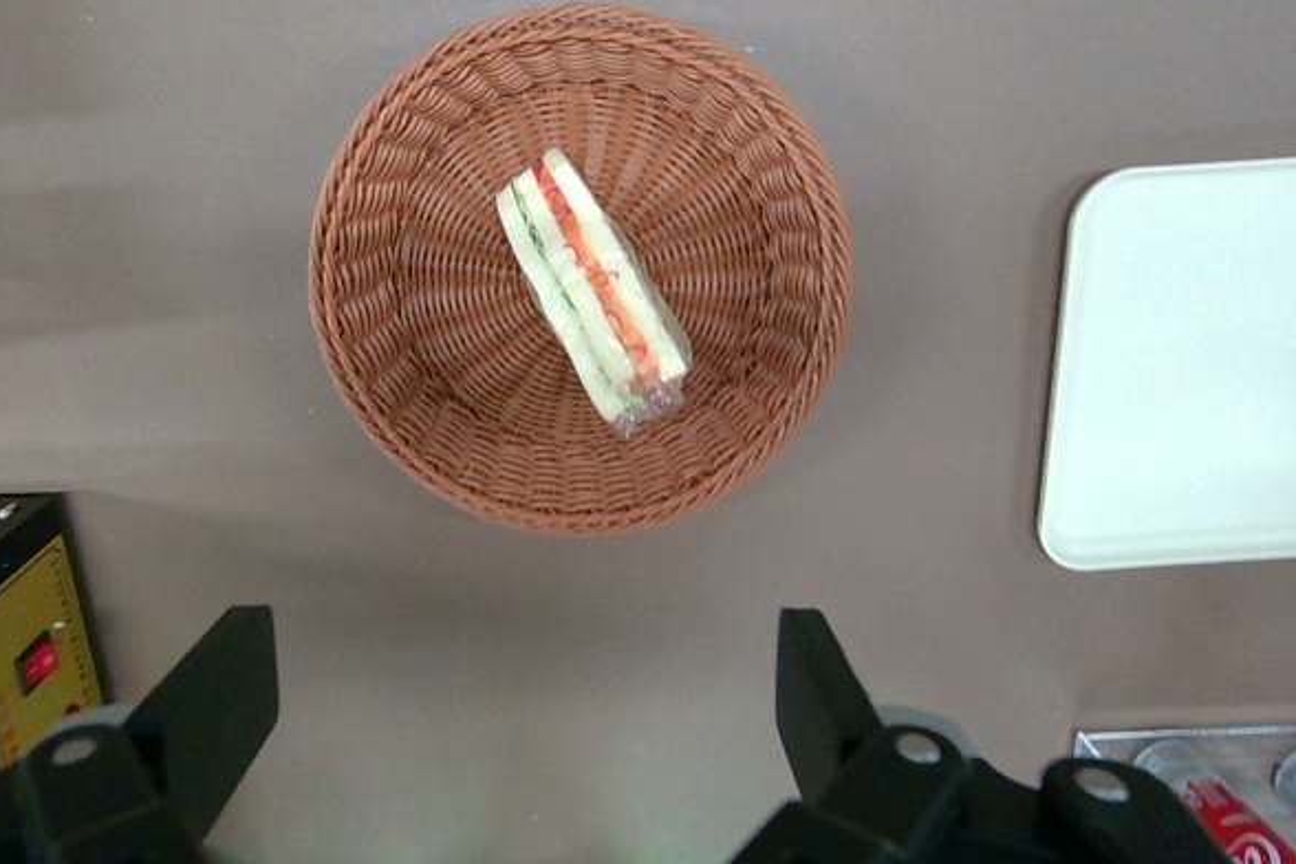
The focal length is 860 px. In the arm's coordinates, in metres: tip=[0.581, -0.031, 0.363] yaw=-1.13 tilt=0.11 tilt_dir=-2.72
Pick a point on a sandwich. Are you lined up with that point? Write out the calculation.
Sandwich: pixel (613, 322)
Where the gripper would land: (569, 305)
Offset right in the picture ≈ 0.021 m
Offset up in the picture ≈ -0.007 m
Picture right, in the arm's axes = (cos(yaw), sin(yaw)) = (cos(-1.13), sin(-1.13)) = (0.427, -0.904)
Picture up, in the arm's axes = (-sin(yaw), cos(yaw)) = (0.904, 0.427)
Move = offset right × picture right + offset up × picture up = 0.021 × (0.427, -0.904) + (-0.007) × (0.904, 0.427) = (0.003, -0.022) m
New position = tip + move = (0.581, -0.031) + (0.003, -0.022) = (0.584, -0.053) m
Length of the move = √(0.003² + (-0.022)²) = 0.022 m
Lined up (within 0.02 m)? 0.022 ≥ 0.02, so no
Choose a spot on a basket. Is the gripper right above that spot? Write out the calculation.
Basket: pixel (702, 159)
Where the gripper would land: (569, 305)
Offset right in the picture ≈ 0.073 m
Offset up in the picture ≈ 0.065 m
Picture right, in the arm's axes = (cos(yaw), sin(yaw)) = (cos(-1.13), sin(-1.13)) = (0.427, -0.904)
Picture up, in the arm's axes = (-sin(yaw), cos(yaw)) = (0.904, 0.427)
Move = offset right × picture right + offset up × picture up = 0.073 × (0.427, -0.904) + 0.065 × (0.904, 0.427) = (0.090, -0.038) m
New position = tip + move = (0.581, -0.031) + (0.090, -0.038) = (0.671, -0.069) m
Length of the move = √(0.090² + (-0.038)²) = 0.098 m
Lined up (within 0.02 m)? 0.098 ≥ 0.02, so no
